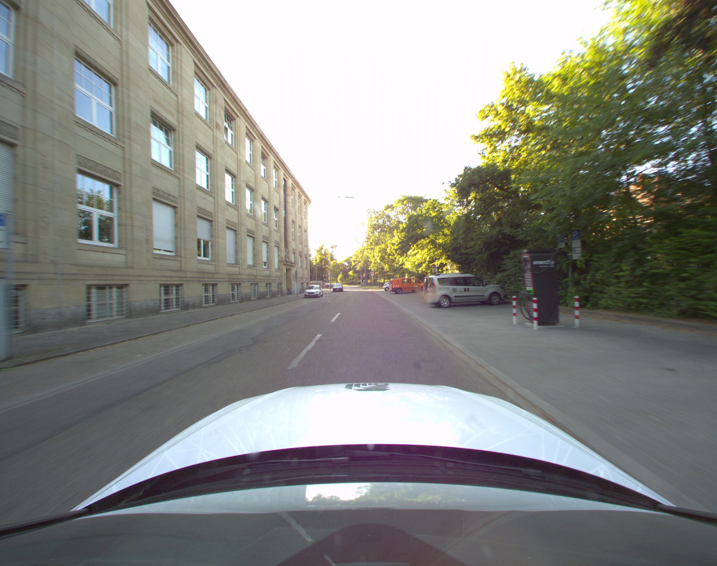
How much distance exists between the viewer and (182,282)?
14588 millimetres

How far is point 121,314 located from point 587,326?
55.6 feet

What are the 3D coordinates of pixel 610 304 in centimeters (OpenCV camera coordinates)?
(903, 85, 979)

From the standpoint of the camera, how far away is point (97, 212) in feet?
34.9

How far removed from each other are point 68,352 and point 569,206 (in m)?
15.4

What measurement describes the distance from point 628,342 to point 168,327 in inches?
531

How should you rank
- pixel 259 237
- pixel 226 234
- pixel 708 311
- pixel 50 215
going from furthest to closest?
pixel 259 237 → pixel 226 234 → pixel 50 215 → pixel 708 311

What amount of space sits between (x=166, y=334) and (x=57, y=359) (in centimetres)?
283

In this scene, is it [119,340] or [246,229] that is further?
[246,229]

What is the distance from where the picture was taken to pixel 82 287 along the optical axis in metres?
9.56

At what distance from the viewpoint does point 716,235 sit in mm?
6614

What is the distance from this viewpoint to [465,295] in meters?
14.7

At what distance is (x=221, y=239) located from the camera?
61.3 feet

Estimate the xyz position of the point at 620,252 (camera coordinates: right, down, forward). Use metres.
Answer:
(8.97, -1.01, 9.37)

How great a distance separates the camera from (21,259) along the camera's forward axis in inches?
319

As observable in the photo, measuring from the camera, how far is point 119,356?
612 cm

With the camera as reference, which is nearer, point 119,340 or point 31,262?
point 119,340

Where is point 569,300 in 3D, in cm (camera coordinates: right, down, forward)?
(883, 83, 1153)

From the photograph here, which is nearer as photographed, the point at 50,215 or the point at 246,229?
the point at 50,215

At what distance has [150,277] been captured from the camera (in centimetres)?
1252

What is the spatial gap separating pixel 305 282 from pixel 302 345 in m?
36.2

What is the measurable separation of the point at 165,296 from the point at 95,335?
587 cm

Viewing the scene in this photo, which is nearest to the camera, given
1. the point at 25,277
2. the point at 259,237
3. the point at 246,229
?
the point at 25,277
